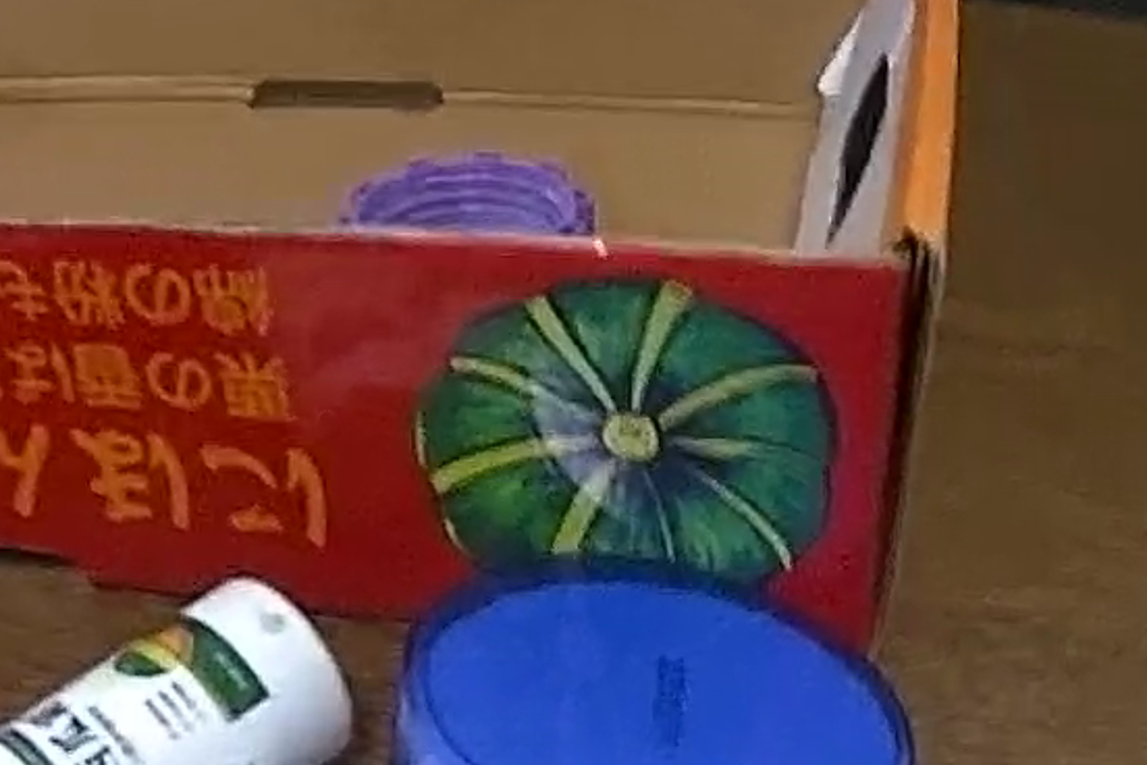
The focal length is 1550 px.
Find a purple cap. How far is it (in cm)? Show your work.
Location: (512, 183)
Opposite edges: (357, 188), (590, 196)
Size in the image = √((590 − 357)² + (196 − 188)²) = 233 px
Real size ≈ 5.2 cm
Distance = focal length × real size ÷ size in the image = 1550 × 5.2 ÷ 233 = 34.6 cm
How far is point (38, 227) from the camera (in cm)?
20.8
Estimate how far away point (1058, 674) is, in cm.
23.9
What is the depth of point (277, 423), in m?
0.224
